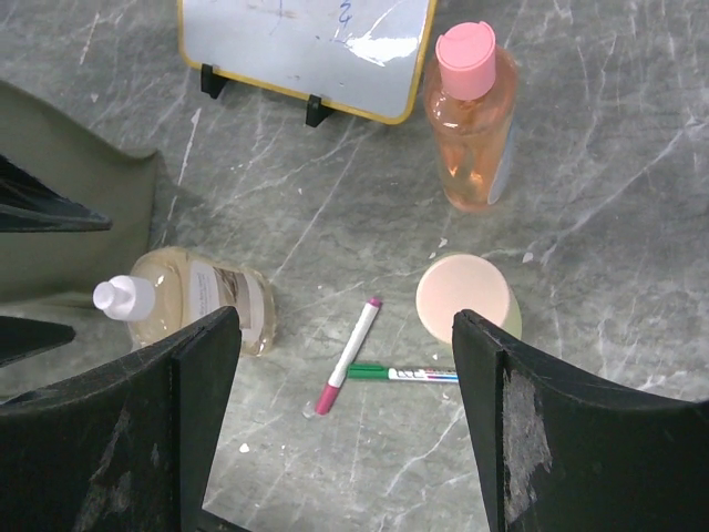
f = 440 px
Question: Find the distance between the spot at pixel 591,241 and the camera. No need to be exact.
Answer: approx. 38 cm

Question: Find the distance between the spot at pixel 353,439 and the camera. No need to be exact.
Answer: approx. 41 cm

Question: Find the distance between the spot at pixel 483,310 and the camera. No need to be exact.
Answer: approx. 22 cm

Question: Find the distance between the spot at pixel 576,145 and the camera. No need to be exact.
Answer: approx. 40 cm

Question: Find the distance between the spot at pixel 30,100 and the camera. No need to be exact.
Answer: approx. 39 cm

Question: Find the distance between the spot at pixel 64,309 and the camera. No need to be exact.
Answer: approx. 54 cm

